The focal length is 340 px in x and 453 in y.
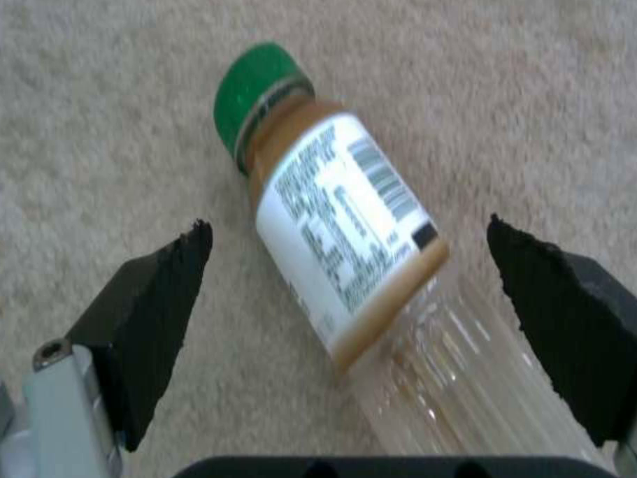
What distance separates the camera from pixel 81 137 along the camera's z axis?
0.546 ft

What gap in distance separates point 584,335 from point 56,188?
204mm

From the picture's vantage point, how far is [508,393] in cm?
13.9

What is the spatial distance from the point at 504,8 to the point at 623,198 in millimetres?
109

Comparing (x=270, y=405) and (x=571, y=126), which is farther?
(x=571, y=126)

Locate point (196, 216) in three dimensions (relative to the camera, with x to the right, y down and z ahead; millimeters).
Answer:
(-56, -8, 159)

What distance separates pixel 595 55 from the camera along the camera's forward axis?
204 mm

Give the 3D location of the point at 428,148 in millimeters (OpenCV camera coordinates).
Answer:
(58, -36, 177)

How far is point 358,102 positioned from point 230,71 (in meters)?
0.076

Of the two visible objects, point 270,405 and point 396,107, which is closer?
point 270,405

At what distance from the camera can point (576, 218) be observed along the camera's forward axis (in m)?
0.170

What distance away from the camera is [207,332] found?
14.4cm

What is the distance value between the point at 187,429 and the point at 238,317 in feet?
0.122

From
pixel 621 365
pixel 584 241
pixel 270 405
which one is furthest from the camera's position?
pixel 584 241

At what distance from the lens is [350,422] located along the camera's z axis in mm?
138

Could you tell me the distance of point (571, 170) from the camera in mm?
178

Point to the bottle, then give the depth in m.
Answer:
(331, 228), 0.109 m

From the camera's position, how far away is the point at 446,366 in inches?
5.49
